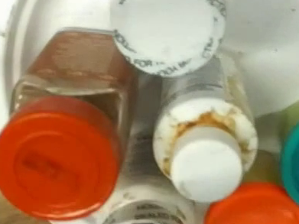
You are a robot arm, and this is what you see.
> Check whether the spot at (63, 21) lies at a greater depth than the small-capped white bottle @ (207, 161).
yes
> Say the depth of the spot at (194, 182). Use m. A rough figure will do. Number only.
0.21
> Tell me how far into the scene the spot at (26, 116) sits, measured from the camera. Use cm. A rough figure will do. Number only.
19
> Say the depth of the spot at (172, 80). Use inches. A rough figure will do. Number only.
10
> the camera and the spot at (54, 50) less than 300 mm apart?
yes
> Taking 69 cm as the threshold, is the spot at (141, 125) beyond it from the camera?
no
